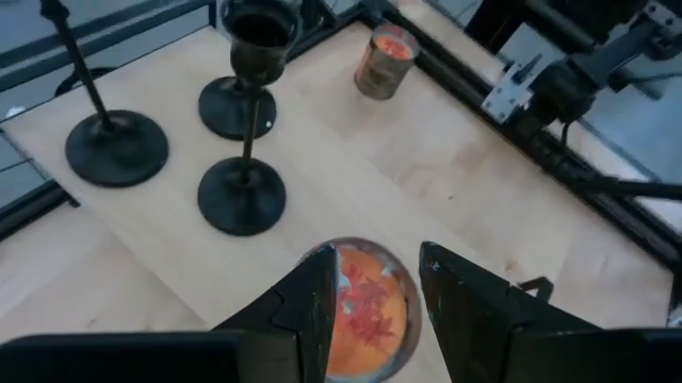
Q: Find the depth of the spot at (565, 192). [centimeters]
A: 61.0
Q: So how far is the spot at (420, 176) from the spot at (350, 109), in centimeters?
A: 15.5
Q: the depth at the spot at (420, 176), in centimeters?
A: 53.4
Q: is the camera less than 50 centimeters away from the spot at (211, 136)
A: yes
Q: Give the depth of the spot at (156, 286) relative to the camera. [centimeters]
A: 37.2
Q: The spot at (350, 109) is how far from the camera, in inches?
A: 21.9
